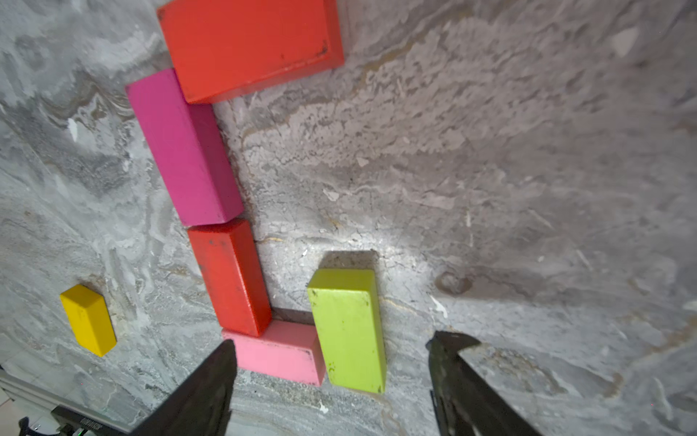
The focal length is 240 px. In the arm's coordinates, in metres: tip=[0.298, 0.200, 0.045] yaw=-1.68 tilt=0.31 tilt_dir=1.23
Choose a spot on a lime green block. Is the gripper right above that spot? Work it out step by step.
Lime green block: pixel (346, 328)
Spot straight below the gripper: (347, 320)
Error right in the image ≈ 0.000 m
Error up in the image ≈ -0.005 m
Image right, in the arm's axes = (cos(yaw), sin(yaw)) = (cos(-1.68), sin(-1.68)) = (-0.109, -0.994)
Image up, in the arm's axes = (-sin(yaw), cos(yaw)) = (0.994, -0.109)
Move = error right × image right + error up × image up = 0.000 × (-0.109, -0.994) + (-0.005) × (0.994, -0.109) = (-0.005, 0.001) m
Target = tip + move = (0.298, 0.200) + (-0.005, 0.001) = (0.293, 0.201) m
Length of the move = √((-0.005)² + 0.001²) = 0.005 m
Lined up (within 0.02 m)? 0.005 < 0.02, so yes
